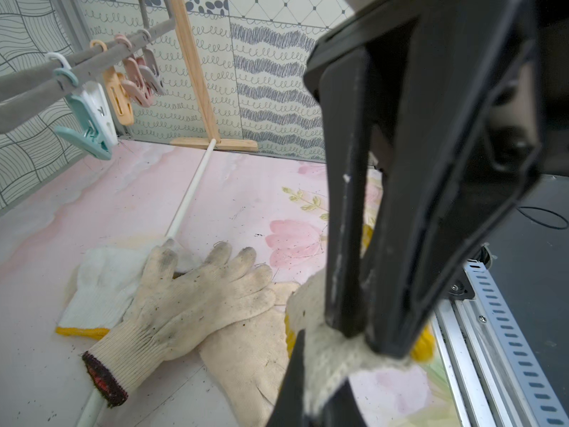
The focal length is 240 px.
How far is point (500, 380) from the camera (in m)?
0.298
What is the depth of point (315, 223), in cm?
46.1
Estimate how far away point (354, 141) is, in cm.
7.2
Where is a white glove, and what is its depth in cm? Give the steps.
Position in the image: (189, 306)
Opposite edges: (144, 268), (195, 346)
Span in pixels = √((195 − 144)² + (346 − 268)²) = 93 px
Actual span ≈ 11.5 cm
Depth = focal length × actual span ÷ span in pixels = 240 × 11.5 ÷ 93 = 29.7 cm
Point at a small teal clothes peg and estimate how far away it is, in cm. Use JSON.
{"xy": [90, 143], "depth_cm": 21.0}
